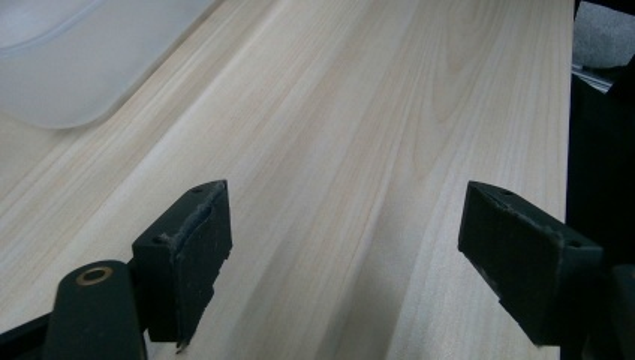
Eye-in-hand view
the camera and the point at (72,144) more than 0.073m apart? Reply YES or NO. YES.
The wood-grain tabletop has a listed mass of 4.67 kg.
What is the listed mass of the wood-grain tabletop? 4.67 kg
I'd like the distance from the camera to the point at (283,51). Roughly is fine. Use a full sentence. The depth of the point at (283,51) is 0.19m.
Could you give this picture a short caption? Two black gripper fingers reach over a pale wood-grain tabletop with a translucent plastic item in the corner.
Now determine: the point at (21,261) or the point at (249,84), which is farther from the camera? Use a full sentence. From the camera's viewpoint, the farther of the point at (21,261) and the point at (249,84) is the point at (249,84).
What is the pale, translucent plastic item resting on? It is resting on the light wood-grain surface.
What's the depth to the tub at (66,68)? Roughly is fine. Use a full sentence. The range from the camera to the tub at (66,68) is 0.13m.
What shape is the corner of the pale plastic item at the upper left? Smoothly rounded
